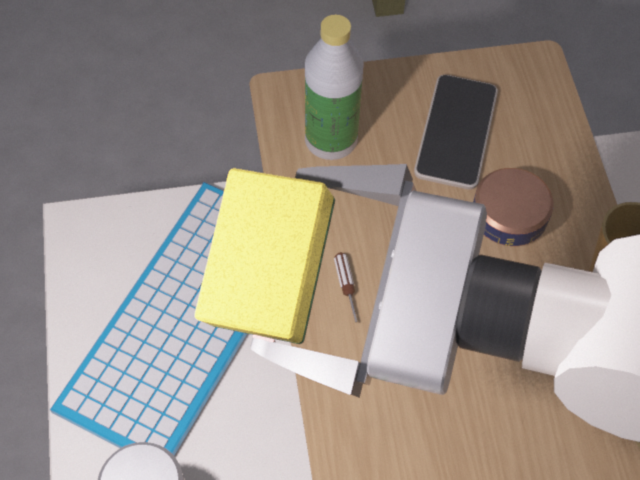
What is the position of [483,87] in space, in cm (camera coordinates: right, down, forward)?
(19.4, -18.1, 123.1)

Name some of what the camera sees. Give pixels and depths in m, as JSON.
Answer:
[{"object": "phone", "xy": [456, 132], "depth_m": 1.197}, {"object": "sponge", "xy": [266, 255], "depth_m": 0.679}]

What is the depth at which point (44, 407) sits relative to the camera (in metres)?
1.781

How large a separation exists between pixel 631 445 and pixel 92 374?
538mm

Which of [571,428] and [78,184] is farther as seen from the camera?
[78,184]

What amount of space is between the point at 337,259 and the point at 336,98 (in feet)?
0.559

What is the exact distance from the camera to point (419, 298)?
25.61 inches

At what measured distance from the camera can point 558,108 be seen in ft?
4.025

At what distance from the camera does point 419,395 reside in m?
1.043

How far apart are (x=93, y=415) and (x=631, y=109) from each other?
4.827 ft

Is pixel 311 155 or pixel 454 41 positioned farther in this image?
pixel 454 41

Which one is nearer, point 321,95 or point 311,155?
point 321,95

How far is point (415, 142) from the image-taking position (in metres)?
1.199

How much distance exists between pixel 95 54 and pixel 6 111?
0.729 feet

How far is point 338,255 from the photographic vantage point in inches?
43.57

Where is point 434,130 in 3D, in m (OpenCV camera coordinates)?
(0.132, -0.127, 1.198)

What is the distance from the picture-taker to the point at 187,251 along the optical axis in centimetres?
110.3

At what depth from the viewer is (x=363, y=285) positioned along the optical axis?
1105 millimetres
